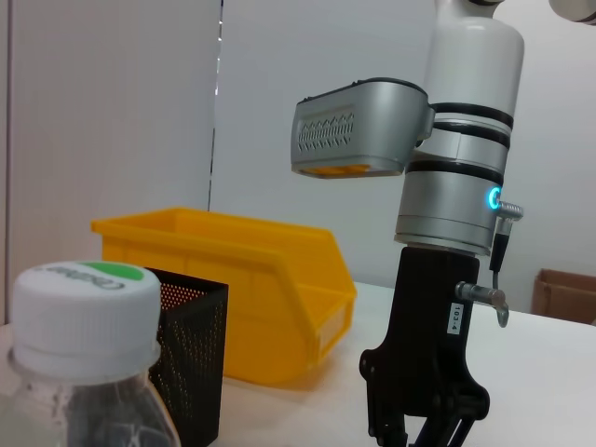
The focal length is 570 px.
Is pixel x=224, y=72 or pixel x=580, y=193 the nearer one?
A) pixel x=224, y=72
B) pixel x=580, y=193
Answer: A
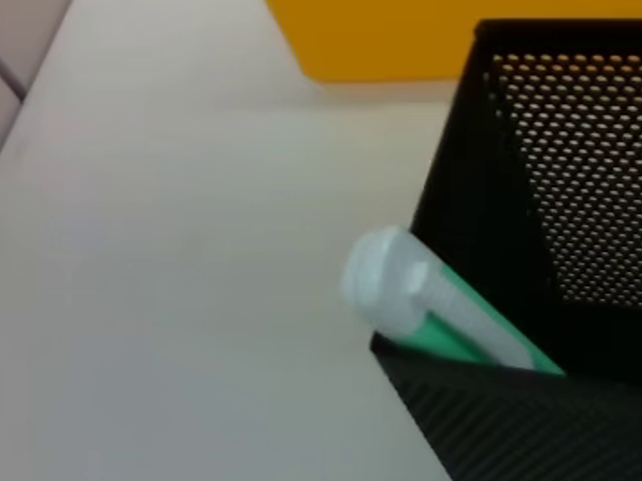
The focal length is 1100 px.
Is pixel x=184, y=406 or pixel x=4, y=4 the nearer one?
A) pixel x=4, y=4
B) pixel x=184, y=406
Answer: B
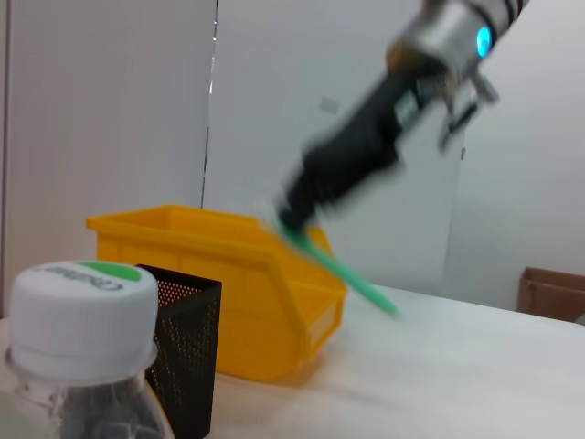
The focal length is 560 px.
Is pixel x=47, y=106 or pixel x=63, y=335 the nearer one?
A) pixel x=47, y=106
B) pixel x=63, y=335
Answer: B
